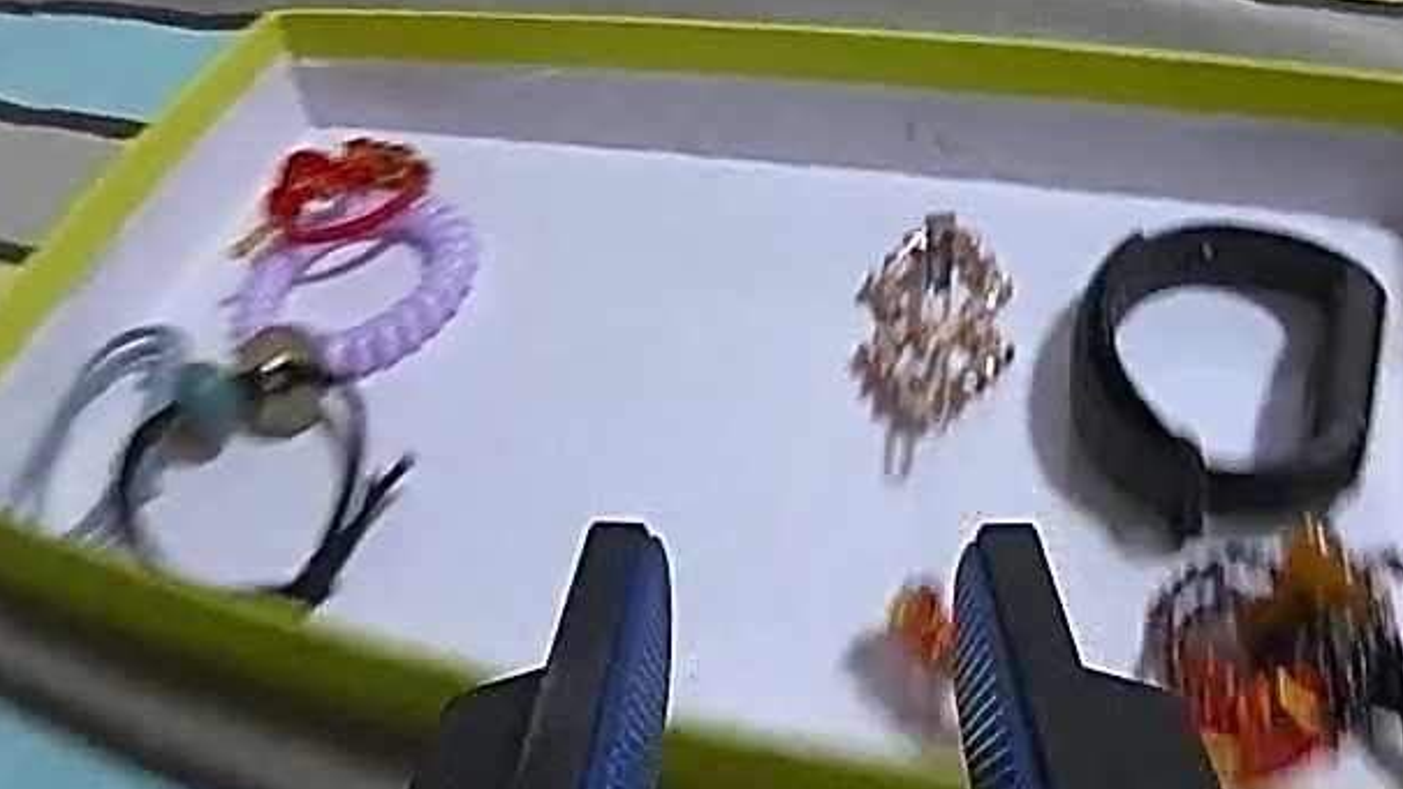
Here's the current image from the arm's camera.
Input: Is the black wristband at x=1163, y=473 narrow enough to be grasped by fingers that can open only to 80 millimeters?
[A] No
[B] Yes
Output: B
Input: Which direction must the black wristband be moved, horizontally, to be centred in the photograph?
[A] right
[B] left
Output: B
